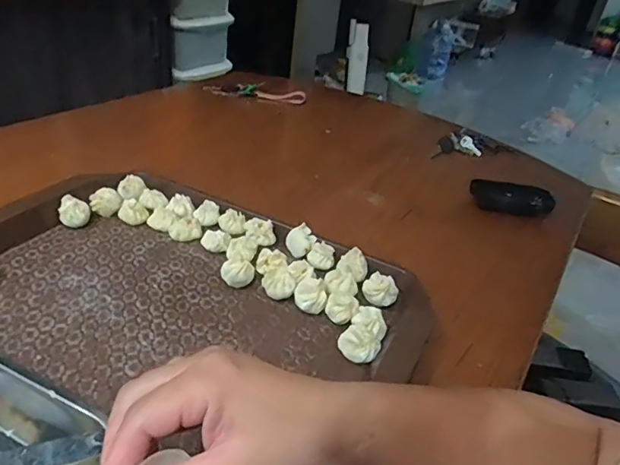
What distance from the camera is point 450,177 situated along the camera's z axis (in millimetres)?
800

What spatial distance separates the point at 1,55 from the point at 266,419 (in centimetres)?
143.7

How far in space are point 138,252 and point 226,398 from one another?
310 mm

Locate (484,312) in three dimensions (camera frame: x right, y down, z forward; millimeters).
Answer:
(201, 92, 579)

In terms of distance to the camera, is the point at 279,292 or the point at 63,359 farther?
the point at 279,292

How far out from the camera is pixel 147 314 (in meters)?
0.43

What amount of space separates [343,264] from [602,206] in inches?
29.65

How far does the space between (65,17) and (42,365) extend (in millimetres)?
1402

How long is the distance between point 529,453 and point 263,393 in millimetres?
179

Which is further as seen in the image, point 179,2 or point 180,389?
point 179,2

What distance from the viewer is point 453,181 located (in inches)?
31.43

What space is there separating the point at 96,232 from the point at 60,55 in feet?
3.87

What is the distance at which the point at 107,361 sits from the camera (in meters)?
0.39

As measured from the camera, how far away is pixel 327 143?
0.87 metres

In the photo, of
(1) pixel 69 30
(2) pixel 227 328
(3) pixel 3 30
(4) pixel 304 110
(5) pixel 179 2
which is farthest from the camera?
(5) pixel 179 2

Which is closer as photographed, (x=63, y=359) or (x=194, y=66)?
(x=63, y=359)

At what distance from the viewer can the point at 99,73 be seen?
1617mm

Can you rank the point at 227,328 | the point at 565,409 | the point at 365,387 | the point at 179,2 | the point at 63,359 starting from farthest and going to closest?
the point at 179,2 → the point at 227,328 → the point at 63,359 → the point at 565,409 → the point at 365,387

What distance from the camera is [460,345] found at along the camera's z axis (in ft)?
1.90

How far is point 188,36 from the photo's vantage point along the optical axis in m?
1.88

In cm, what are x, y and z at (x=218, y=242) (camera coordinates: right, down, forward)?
(-9.3, 1.0, 51.2)

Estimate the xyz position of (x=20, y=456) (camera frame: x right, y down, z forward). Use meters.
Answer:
(-0.171, 0.132, 0.297)

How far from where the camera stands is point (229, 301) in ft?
1.51
